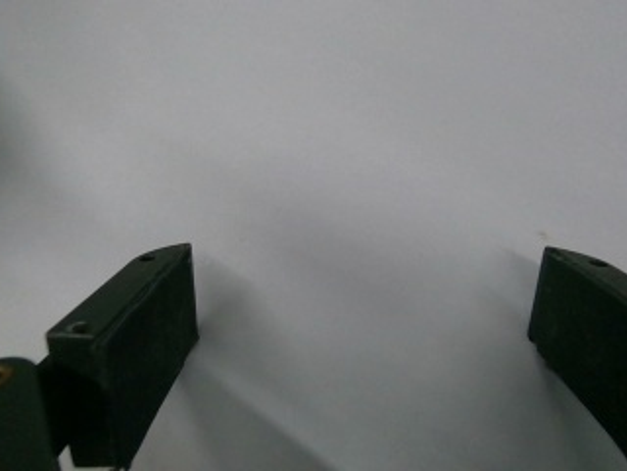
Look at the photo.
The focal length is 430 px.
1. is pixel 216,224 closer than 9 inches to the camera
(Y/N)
Y.
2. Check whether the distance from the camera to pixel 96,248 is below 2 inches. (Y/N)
N.
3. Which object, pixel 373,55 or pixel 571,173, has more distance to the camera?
That's pixel 373,55.
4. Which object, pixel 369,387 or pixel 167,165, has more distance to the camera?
The farther one is pixel 167,165.
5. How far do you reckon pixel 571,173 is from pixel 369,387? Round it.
Somewhere around 3 inches.
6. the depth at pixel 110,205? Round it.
I'd estimate 5 inches.
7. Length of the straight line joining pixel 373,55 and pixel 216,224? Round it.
3 inches or so.
